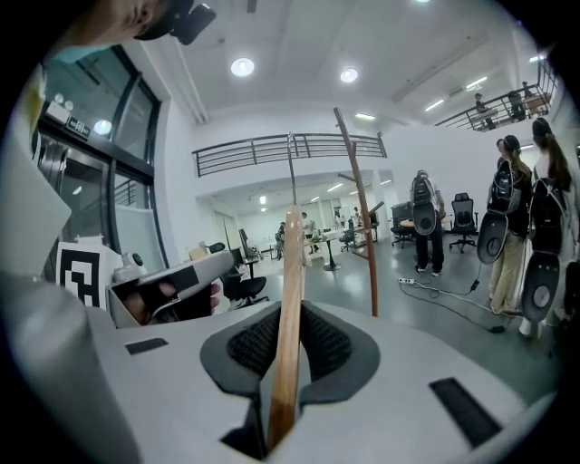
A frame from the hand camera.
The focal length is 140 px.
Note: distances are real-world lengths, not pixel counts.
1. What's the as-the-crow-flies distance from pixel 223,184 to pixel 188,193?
Around 95.7 centimeters.
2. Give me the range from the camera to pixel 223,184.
I'd say 339.1 centimeters.
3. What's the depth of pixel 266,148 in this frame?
Roughly 373.7 centimeters.
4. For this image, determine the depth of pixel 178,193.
241.2 centimeters, roughly.
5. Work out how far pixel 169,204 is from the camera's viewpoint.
Its depth is about 204.4 centimeters.
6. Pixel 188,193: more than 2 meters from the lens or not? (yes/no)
yes
